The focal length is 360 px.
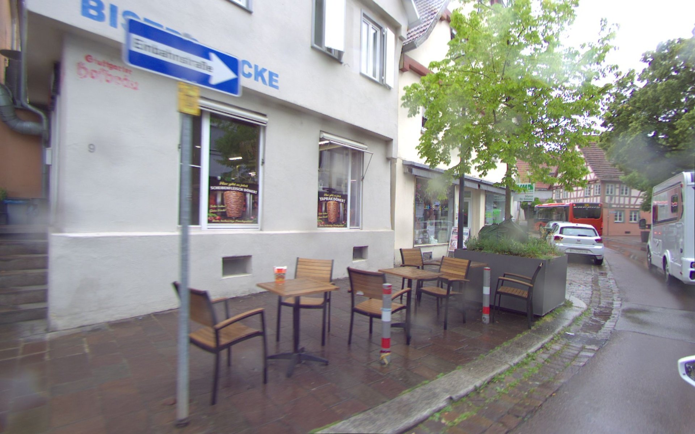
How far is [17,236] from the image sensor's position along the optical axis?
5502 mm

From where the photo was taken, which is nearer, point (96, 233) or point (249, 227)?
point (96, 233)

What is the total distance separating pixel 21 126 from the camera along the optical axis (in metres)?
6.94

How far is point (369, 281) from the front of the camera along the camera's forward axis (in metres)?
8.92

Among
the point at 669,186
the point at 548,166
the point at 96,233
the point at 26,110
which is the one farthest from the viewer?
the point at 669,186

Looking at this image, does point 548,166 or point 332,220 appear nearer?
point 548,166

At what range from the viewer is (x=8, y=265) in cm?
494

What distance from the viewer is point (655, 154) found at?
21702 millimetres

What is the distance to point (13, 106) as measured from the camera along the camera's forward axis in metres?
7.04

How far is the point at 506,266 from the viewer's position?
226 inches

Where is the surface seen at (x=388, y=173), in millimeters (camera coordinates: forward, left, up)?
(10064, -1072, 1261)

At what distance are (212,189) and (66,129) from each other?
2005 mm

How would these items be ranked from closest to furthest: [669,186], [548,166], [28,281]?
[28,281] → [548,166] → [669,186]

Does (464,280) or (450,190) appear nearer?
(464,280)

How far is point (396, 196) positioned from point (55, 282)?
26.6ft

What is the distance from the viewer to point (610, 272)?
10.5 m

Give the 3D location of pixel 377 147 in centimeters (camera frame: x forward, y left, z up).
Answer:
(928, -72, 182)

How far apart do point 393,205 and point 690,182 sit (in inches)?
258

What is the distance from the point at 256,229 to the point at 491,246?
412 centimetres

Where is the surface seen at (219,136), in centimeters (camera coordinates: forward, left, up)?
(266, 97, 60)

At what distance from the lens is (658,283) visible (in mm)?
8891

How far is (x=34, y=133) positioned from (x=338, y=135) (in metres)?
6.21

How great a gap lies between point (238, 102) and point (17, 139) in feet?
23.9
